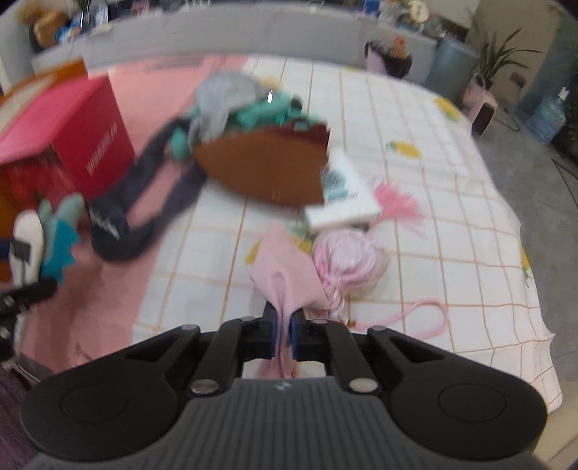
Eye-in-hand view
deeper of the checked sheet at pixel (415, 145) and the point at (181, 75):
The point at (181, 75)
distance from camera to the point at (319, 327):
0.094m
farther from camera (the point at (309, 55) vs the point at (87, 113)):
The point at (309, 55)
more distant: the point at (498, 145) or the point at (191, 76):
The point at (498, 145)
